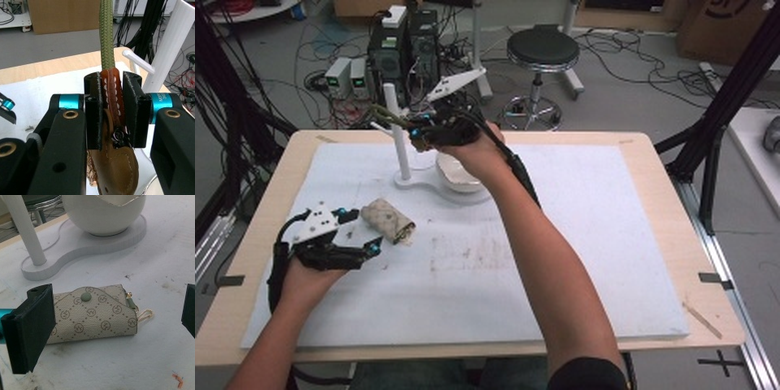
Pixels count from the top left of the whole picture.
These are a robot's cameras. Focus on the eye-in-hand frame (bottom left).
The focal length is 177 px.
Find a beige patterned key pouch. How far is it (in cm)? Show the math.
Pixel: (93, 314)
Opposite edges: (94, 288), (100, 337)
Size in the image = sqrt((100 - 94)^2 + (337 - 288)^2) = 49 px
Real size ≈ 4.9 cm
Distance from the camera = focal length * real size / size in the image = 177 * 4.9 / 49 = 17.7 cm
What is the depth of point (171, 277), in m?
0.231
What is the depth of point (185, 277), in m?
0.228
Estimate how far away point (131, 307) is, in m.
0.181
